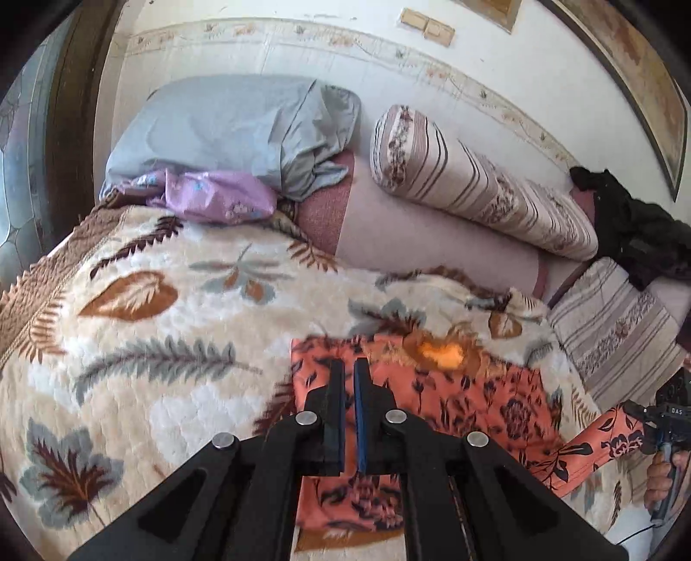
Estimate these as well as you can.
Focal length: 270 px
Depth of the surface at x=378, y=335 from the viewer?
39.2 cm
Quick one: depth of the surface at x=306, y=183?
52.7 cm
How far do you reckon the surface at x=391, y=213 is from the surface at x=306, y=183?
19.5 cm
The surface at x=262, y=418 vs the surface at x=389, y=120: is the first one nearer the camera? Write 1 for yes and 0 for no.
1
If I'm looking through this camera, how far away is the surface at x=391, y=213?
55.8 cm
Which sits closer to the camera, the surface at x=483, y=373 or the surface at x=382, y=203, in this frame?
the surface at x=483, y=373
